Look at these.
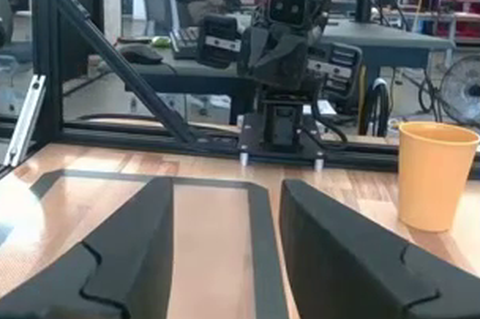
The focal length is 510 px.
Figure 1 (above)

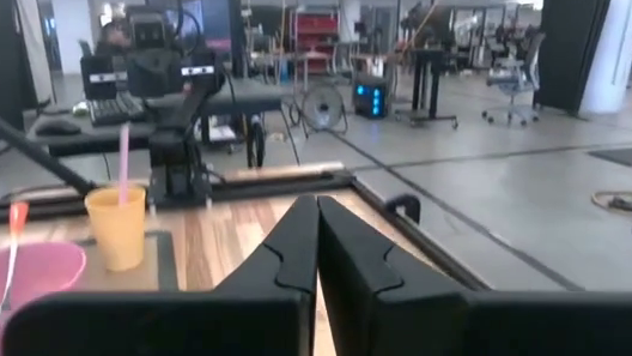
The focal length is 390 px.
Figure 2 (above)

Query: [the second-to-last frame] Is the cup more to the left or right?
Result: Right
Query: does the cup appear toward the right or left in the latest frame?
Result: Left
